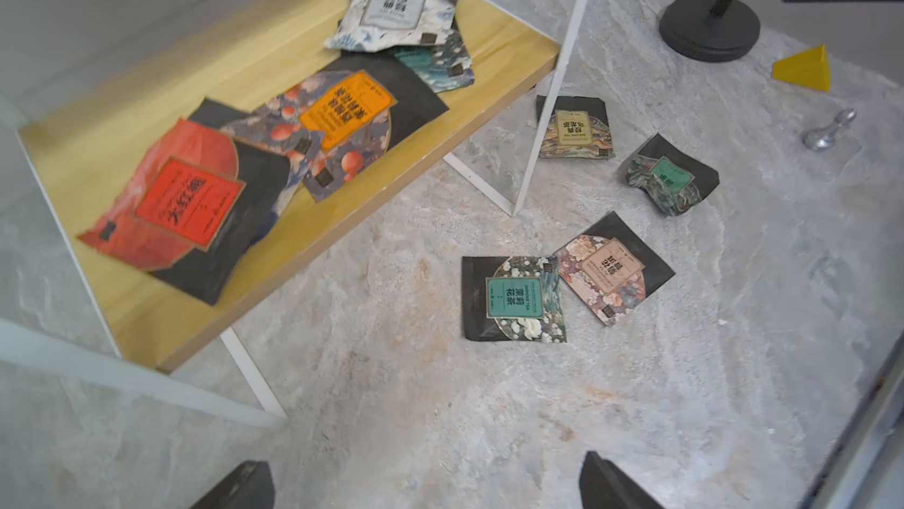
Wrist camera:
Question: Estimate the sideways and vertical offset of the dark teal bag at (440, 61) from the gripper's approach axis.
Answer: Aligning the claw with the dark teal bag at (440, 61) in the tool frame takes 0.7 cm to the right and 9.4 cm up.

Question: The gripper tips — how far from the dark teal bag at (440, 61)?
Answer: I'd put it at 20.2 cm.

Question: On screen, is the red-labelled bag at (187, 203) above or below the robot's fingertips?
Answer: The red-labelled bag at (187, 203) appears above the robot's fingertips in the photo.

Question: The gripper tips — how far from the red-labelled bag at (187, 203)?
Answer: I'd put it at 16.3 cm.

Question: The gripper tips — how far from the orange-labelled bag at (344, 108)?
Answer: I'd put it at 17.5 cm.

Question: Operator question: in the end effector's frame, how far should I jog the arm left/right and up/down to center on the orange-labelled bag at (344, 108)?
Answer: It's 4.7 cm to the left and 7.2 cm up in the gripper's frame.

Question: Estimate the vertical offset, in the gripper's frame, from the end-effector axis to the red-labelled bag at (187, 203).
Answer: For the arm to point straight at the red-labelled bag at (187, 203), its up/down shift in the end effector's frame is 3.5 cm up.

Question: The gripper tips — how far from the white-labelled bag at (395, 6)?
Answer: I'd put it at 24.3 cm.

